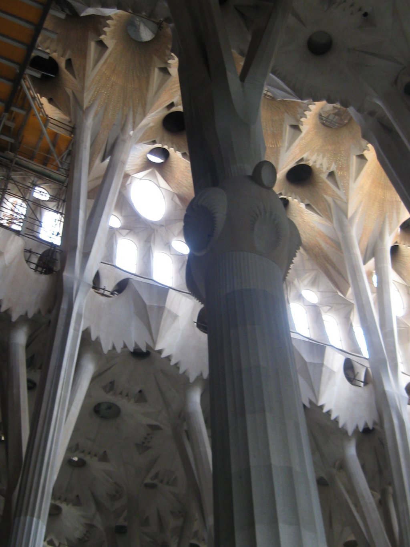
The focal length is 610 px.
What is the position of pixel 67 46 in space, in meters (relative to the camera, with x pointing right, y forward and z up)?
(-3.11, 13.84, 5.14)

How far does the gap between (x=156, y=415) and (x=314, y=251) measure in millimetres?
7153

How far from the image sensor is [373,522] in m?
12.4

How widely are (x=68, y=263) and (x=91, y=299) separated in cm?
97

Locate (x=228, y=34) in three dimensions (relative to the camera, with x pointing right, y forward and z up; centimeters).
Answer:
(31, 823, 321)

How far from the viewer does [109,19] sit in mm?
13680

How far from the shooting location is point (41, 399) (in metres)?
9.62

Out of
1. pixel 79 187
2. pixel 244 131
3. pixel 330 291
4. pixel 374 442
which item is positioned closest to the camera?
pixel 244 131

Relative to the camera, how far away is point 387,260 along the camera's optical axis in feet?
52.4

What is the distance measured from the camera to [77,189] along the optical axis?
41.0 feet

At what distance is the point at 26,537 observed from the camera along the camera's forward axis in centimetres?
826

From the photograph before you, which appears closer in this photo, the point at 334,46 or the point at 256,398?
the point at 256,398

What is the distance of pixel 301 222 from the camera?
58.0 feet

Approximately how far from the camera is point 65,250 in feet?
38.0

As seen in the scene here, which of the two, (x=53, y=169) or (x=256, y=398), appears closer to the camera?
(x=256, y=398)

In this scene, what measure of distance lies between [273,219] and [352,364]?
11232mm

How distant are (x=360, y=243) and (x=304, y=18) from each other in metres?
8.73

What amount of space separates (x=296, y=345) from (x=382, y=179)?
213 inches

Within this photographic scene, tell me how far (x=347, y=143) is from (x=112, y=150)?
6.03 m

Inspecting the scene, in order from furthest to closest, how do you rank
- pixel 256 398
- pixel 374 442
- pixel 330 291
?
pixel 330 291 → pixel 374 442 → pixel 256 398

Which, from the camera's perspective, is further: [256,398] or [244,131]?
[244,131]

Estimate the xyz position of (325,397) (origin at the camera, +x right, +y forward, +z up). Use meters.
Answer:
(2.60, 13.22, -2.69)

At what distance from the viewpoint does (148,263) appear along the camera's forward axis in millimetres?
15727
